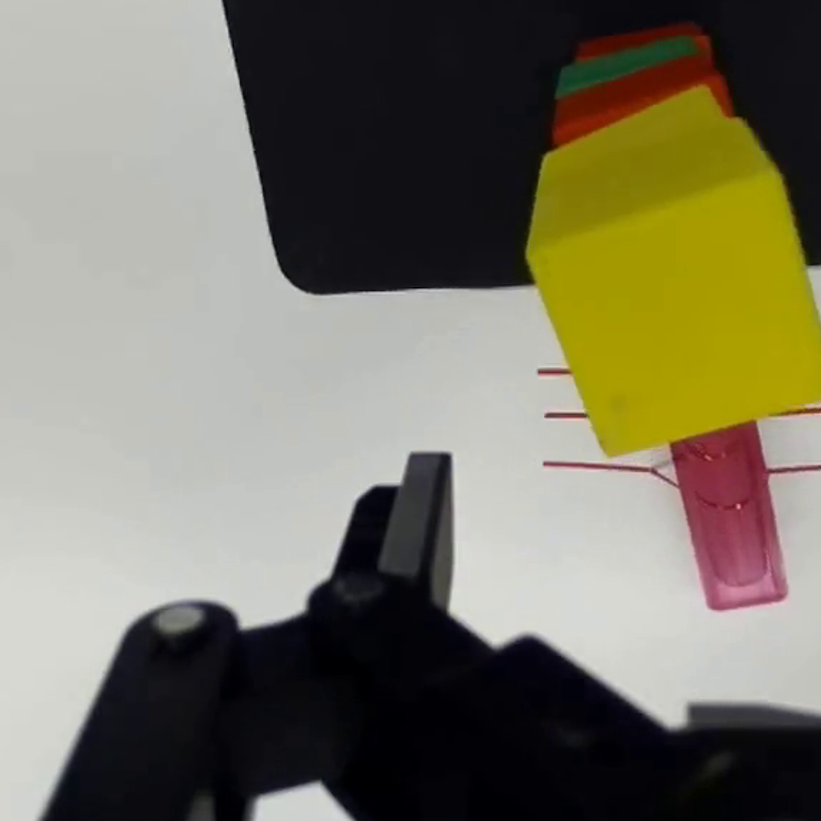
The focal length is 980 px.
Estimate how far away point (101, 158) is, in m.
0.448
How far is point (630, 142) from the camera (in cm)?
24.0
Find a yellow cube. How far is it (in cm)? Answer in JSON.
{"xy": [662, 244], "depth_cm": 18.4}
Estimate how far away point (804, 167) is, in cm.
42.8
